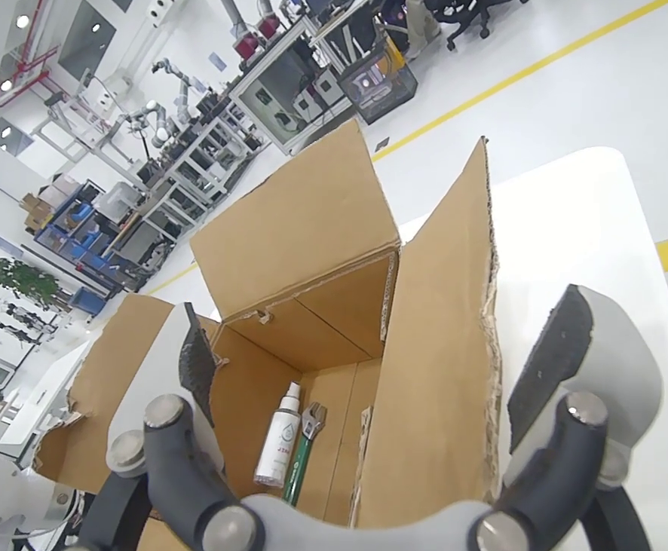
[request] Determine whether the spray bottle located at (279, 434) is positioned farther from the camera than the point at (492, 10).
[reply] no
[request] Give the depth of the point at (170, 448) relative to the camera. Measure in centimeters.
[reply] 7.5 centimeters
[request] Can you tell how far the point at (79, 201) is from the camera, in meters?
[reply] 5.124 meters
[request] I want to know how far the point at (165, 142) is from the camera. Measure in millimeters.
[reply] 4826 millimeters
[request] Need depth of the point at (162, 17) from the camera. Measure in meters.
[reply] 5.392 meters
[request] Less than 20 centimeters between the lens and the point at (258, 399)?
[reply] no
